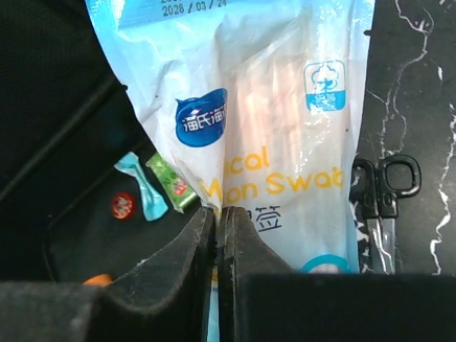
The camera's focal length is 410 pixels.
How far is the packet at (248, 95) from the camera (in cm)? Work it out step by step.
True span ≈ 7.9 cm
Edge pixels: (128, 87), (362, 103)
Span in the image = sqrt((362 - 128)^2 + (103 - 87)^2) = 235 px
Distance from the camera = focal length * true span / span in the image = 410 * 7.9 / 235 = 13.8 cm
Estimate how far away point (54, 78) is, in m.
0.301
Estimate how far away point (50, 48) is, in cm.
28.2
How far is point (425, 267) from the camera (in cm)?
29.4
